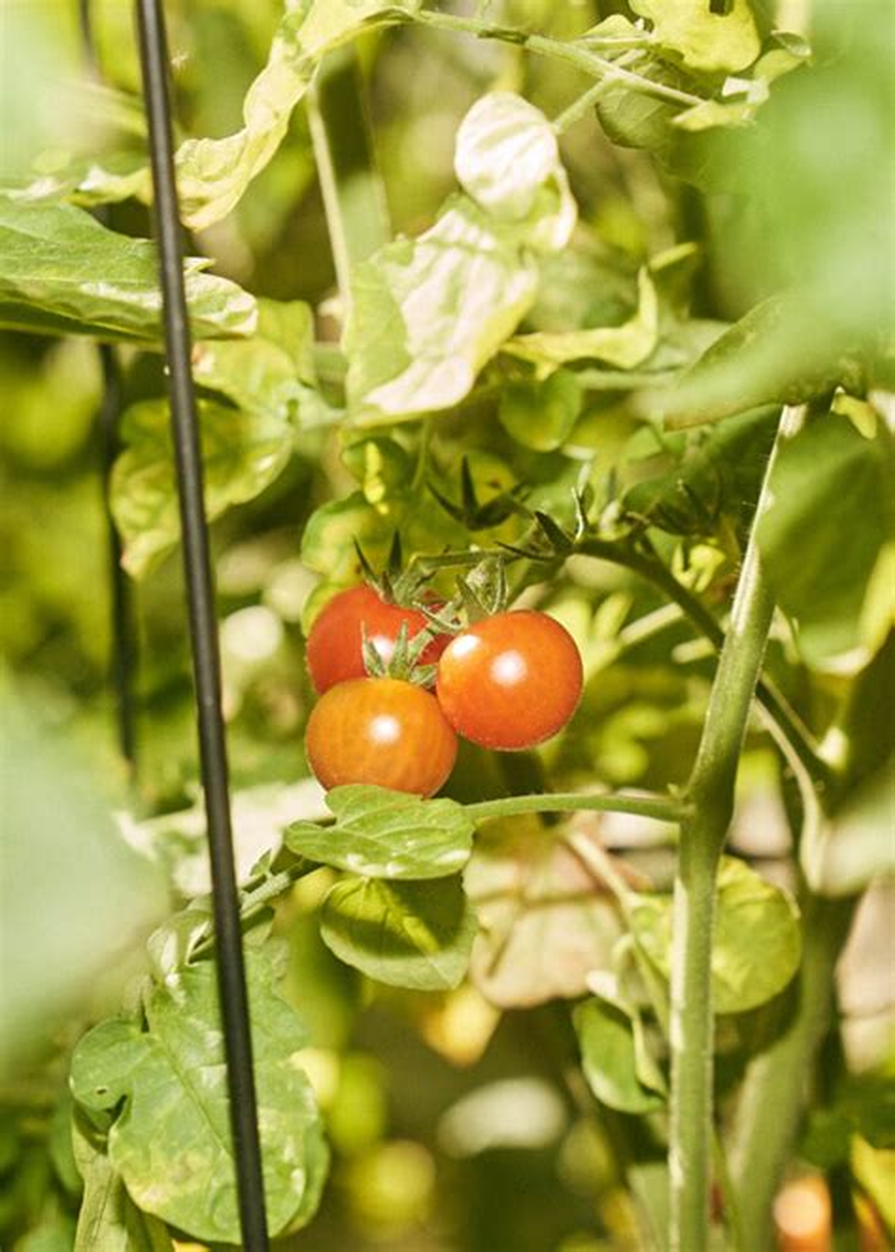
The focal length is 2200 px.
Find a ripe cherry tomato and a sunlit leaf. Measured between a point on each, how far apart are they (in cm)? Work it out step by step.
Ripe cherry tomato: at (380, 737), depth ≈ 38.8 cm
Sunlit leaf: at (197, 1103), depth ≈ 37.9 cm
Offset in the image plane ≈ 7.0 cm
Depth offset = 38.8 − 37.9 = 0.9 cm
Total distance = √(offset in the image plane² + depth offset²) = √(7.0² + 0.9²) = 7.1 cm
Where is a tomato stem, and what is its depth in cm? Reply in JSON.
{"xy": [557, 51], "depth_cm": 37.5}
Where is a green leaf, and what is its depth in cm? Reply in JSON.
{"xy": [459, 270], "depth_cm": 42.1}
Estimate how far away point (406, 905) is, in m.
0.39
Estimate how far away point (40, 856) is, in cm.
42.1
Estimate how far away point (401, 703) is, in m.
0.39
